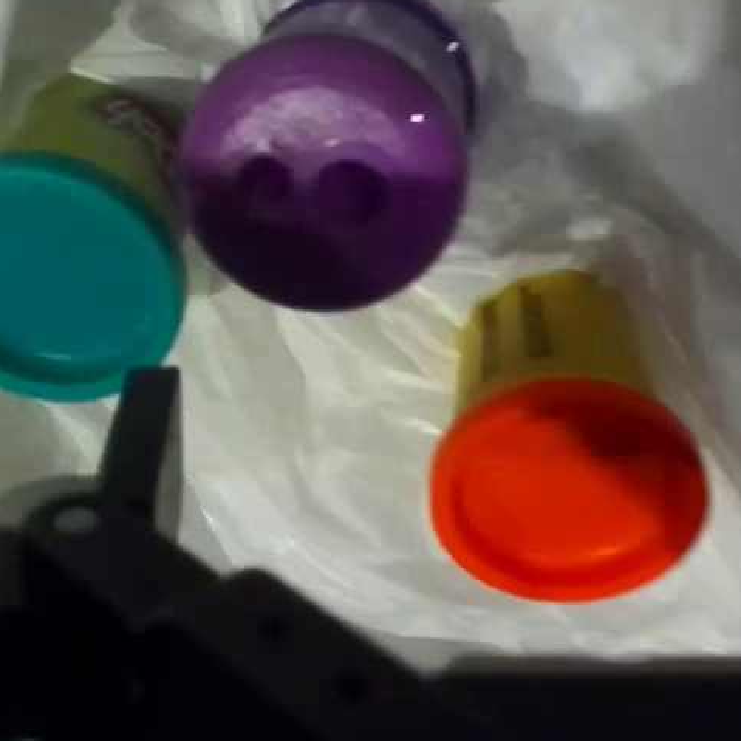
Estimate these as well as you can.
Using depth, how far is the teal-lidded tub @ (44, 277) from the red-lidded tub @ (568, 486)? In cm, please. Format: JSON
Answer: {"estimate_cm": 10.5}
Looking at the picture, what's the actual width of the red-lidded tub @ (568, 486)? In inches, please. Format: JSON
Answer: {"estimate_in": 1.8}
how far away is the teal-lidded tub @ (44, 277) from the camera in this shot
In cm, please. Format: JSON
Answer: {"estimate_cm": 20.5}
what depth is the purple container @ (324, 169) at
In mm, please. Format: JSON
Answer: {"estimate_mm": 171}
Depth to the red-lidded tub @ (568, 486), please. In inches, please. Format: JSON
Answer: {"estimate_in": 8.4}
